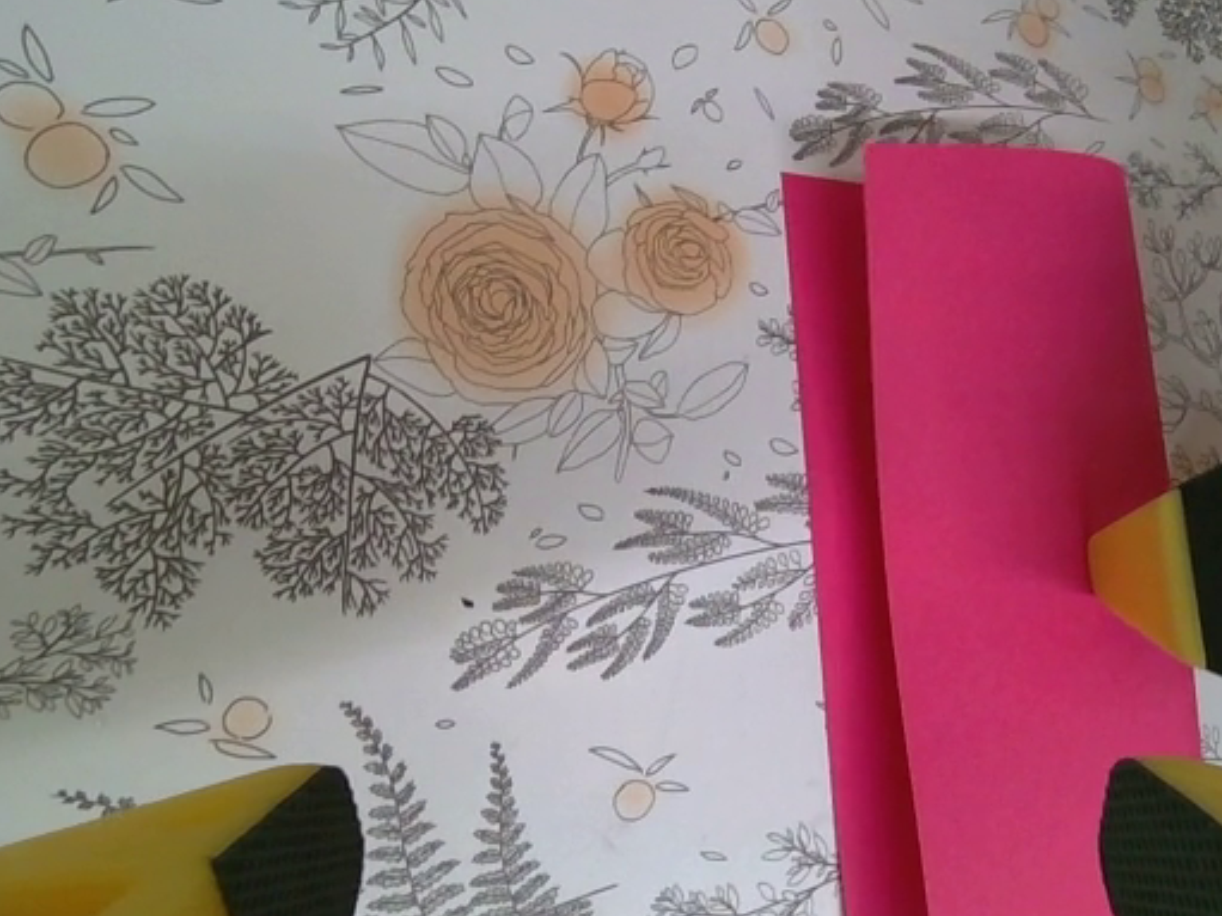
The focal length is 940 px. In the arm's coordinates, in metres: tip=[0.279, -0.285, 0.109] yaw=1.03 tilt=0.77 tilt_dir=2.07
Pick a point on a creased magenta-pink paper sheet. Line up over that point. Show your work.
Creased magenta-pink paper sheet: pixel (1007, 376)
Going straight down, the gripper lands at: (507, 729)
Gap right in the picture ~ 0.114 m
Gap up in the picture ~ 0.078 m
Picture right, in the arm's axes = (cos(yaw), sin(yaw)) = (cos(1.03), sin(1.03)) = (0.515, 0.857)
Picture up, in the arm's axes = (-sin(yaw), cos(yaw)) = (-0.857, 0.515)
Move = gap right * picture right + gap up * picture up = 0.114 * (0.515, 0.857) + 0.078 * (-0.857, 0.515) = (-0.008, 0.138) m
Target = tip + move = (0.279, -0.285) + (-0.008, 0.138) = (0.271, -0.147) m
Length of the move = sqrt((-0.008)**2 + 0.138**2) = 0.138 m
Lined up to begin with (within 0.02 m)? 0.138 >= 0.02, so no
